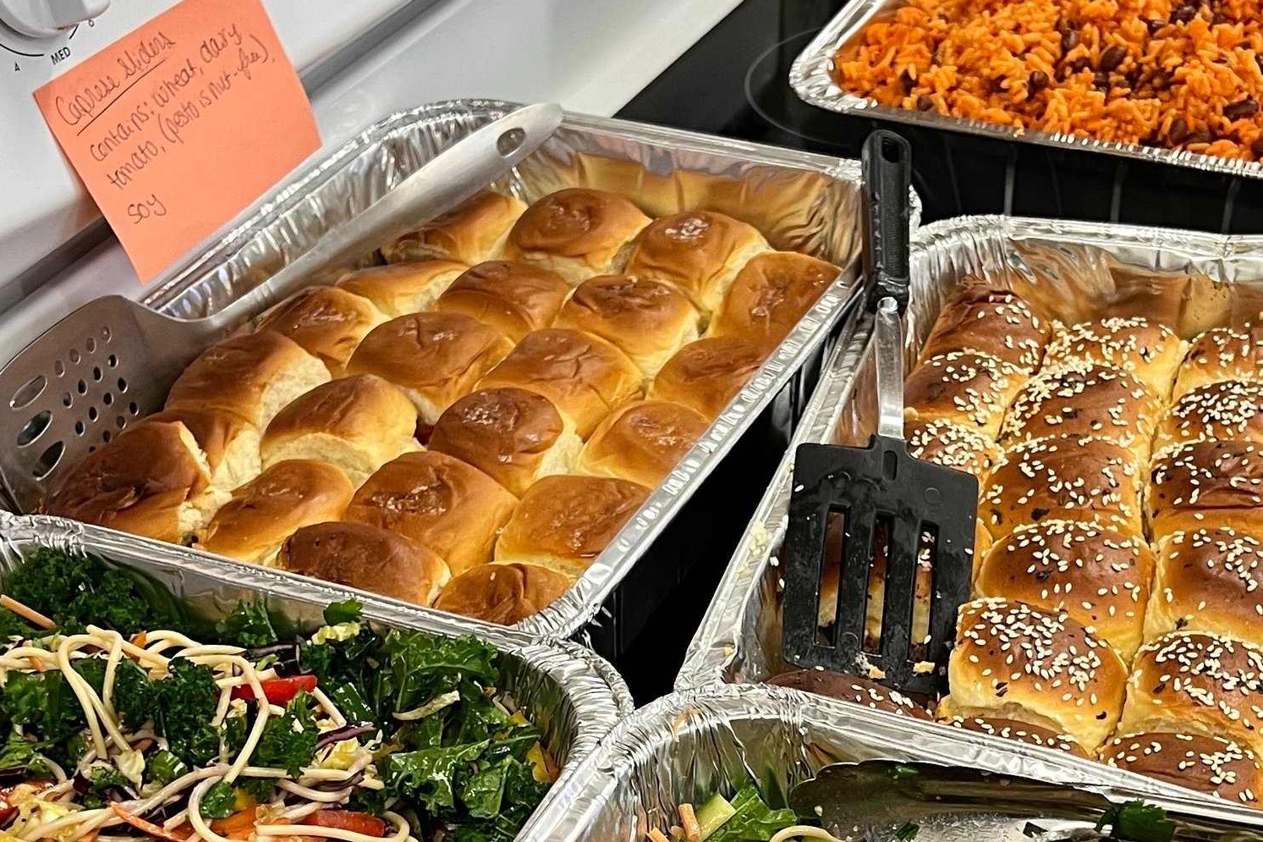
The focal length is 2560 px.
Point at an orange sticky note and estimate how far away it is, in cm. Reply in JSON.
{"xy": [183, 122], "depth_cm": 97.0}
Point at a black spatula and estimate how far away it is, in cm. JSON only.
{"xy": [876, 494], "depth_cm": 90.1}
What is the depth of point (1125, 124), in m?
1.167
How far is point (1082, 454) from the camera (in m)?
1.031
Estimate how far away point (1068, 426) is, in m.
1.046
